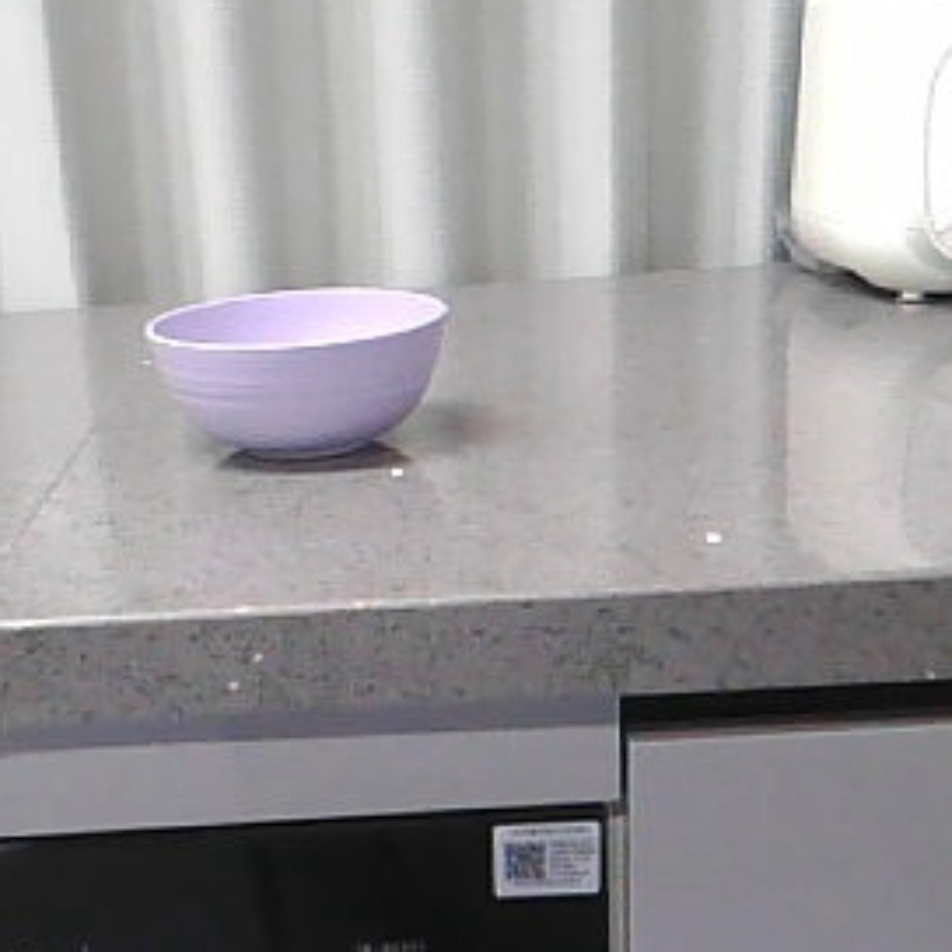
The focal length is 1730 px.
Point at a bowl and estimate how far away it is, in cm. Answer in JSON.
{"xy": [299, 372], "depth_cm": 70.7}
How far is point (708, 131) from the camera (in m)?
1.16
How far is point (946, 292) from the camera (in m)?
1.01
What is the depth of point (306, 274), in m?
1.20
